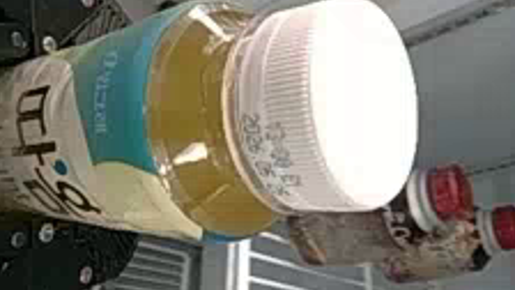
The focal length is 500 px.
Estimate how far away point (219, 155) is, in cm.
9.4
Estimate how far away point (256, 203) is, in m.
0.10
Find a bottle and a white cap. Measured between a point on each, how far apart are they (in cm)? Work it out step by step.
Bottle: pixel (205, 120), depth ≈ 9.4 cm
White cap: pixel (325, 86), depth ≈ 8.4 cm
Offset in the image plane ≈ 2.3 cm
Depth offset = 9.4 − 8.4 = 1.0 cm
Total distance = √(offset in the image plane² + depth offset²) = √(2.3² + 1.0²) = 2.5 cm
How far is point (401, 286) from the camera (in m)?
0.59
